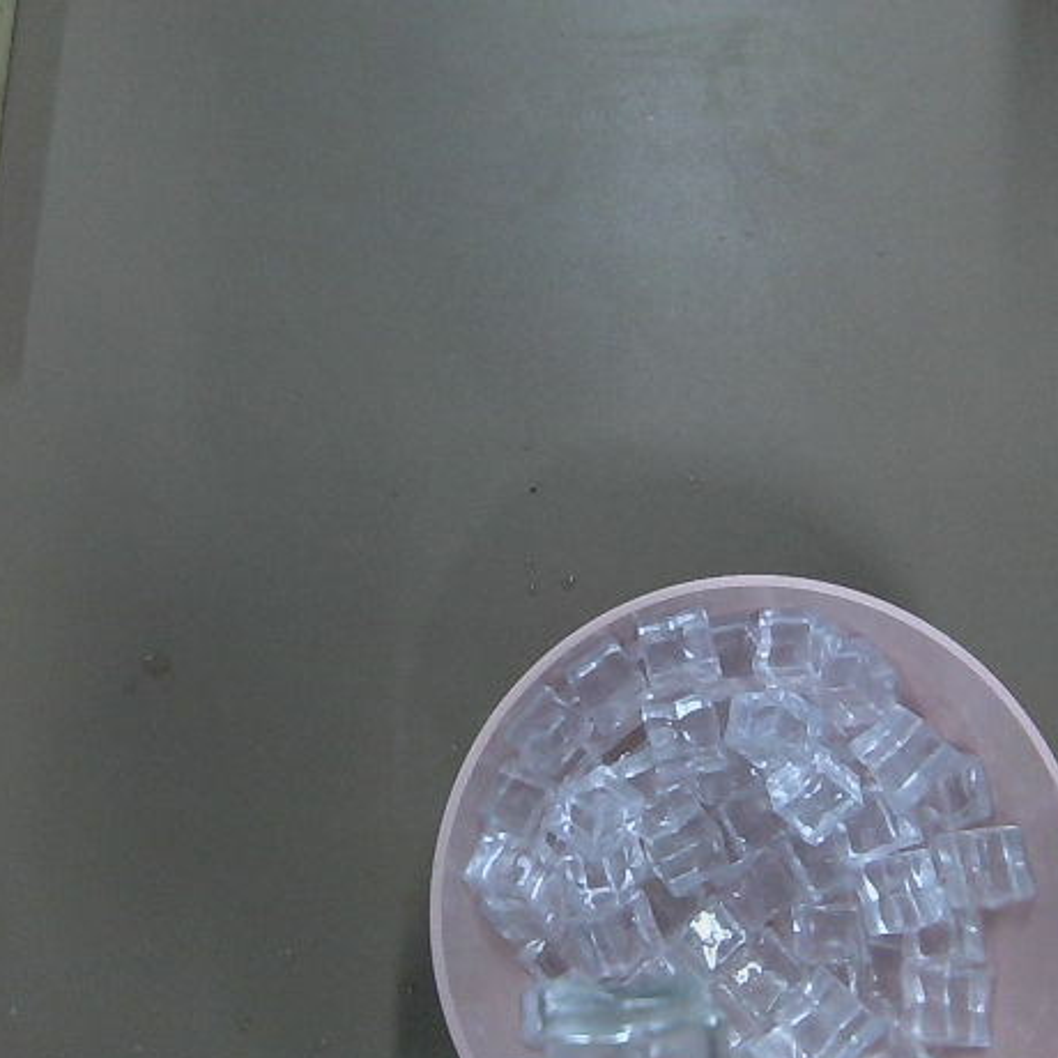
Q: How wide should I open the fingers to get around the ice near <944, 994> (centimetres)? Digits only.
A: 2.7
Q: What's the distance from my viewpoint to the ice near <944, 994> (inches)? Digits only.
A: 13.5
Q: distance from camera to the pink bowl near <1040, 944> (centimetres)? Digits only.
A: 33.1
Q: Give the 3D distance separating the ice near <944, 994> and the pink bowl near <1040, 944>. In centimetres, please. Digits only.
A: 3.5
